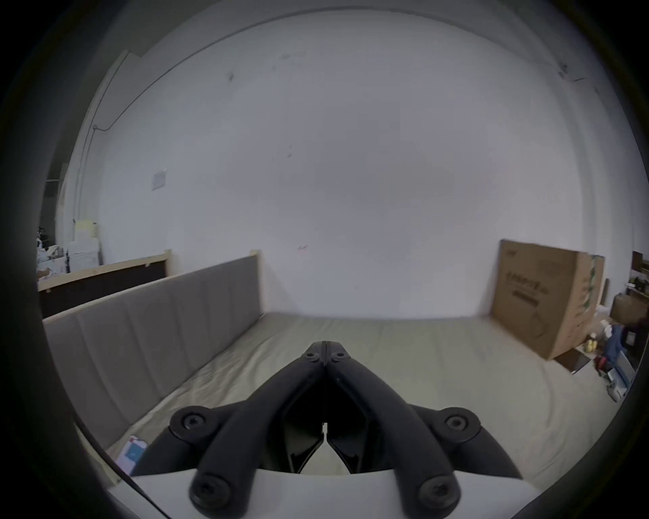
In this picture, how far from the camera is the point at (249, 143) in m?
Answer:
1.034 m
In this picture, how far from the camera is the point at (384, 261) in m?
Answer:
1.014 m
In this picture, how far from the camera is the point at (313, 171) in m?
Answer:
1.005 m
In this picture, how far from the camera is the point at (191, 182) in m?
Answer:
1.151 m
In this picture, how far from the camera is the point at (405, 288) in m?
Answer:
1.014 m
